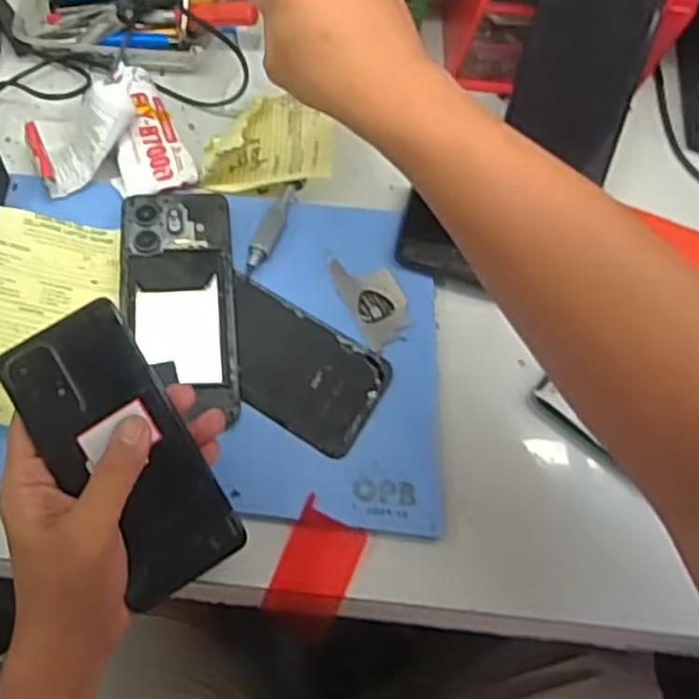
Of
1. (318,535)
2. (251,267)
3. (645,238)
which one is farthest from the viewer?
(251,267)

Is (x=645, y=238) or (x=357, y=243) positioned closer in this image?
(x=645, y=238)

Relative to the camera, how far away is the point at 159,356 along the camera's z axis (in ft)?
1.540

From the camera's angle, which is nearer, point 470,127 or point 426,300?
point 470,127

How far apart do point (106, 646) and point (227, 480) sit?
113 mm

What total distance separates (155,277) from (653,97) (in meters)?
0.435

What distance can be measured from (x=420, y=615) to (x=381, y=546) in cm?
4.0

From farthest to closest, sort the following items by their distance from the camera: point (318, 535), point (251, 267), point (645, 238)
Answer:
point (251, 267) > point (318, 535) > point (645, 238)

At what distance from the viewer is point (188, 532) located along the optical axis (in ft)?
1.351

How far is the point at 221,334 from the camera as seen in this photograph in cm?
48.1

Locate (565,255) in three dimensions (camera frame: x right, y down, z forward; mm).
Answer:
(97, -47, 376)

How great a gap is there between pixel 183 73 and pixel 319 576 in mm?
394

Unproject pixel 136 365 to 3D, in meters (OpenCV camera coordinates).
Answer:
(-0.118, 0.009, 0.400)

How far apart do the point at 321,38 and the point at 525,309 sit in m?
0.180

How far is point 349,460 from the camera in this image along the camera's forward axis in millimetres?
478

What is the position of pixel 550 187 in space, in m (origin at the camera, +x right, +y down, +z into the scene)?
(0.093, -0.080, 0.379)

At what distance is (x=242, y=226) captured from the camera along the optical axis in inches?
20.20

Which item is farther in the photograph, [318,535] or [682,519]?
[318,535]

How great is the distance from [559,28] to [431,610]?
0.379 meters

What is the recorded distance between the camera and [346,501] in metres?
0.469

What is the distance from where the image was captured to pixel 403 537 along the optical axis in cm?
47.3

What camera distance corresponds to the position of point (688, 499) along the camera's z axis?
1.234ft

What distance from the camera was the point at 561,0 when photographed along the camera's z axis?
0.510m
